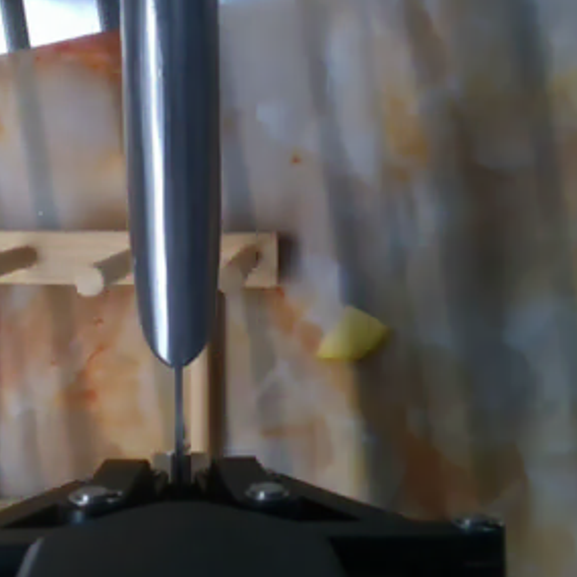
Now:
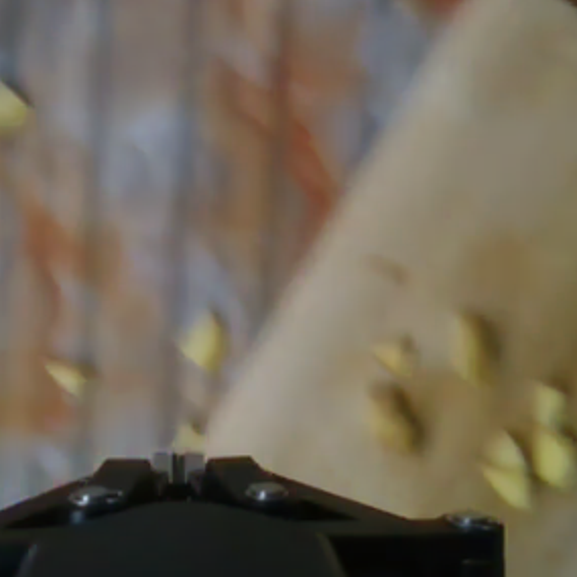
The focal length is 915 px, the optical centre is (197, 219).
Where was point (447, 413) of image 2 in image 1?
out of view
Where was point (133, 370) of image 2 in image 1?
out of view
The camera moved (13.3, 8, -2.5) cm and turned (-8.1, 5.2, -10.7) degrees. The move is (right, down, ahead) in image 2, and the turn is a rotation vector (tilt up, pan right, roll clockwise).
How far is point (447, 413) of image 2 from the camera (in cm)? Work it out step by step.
Match in image 1: out of view, so can't triangulate
Estimated depth ≈ 39.6 cm
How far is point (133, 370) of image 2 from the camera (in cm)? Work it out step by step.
Match in image 1: out of view, so can't triangulate
Estimated depth ≈ 41.7 cm
